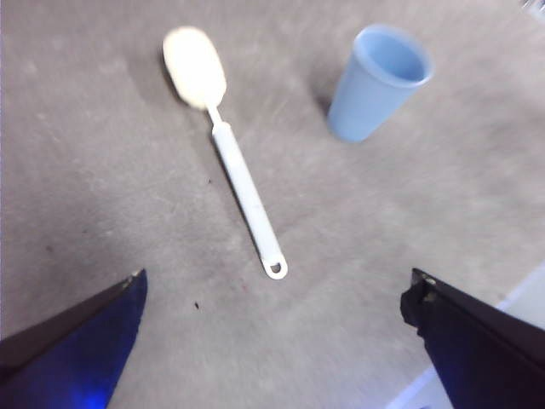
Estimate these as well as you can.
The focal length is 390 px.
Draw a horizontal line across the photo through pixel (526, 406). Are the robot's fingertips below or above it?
above
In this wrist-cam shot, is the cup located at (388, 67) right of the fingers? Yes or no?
yes
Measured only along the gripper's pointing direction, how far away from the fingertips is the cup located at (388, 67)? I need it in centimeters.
33.3
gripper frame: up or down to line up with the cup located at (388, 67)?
up
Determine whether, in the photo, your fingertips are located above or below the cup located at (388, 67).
below
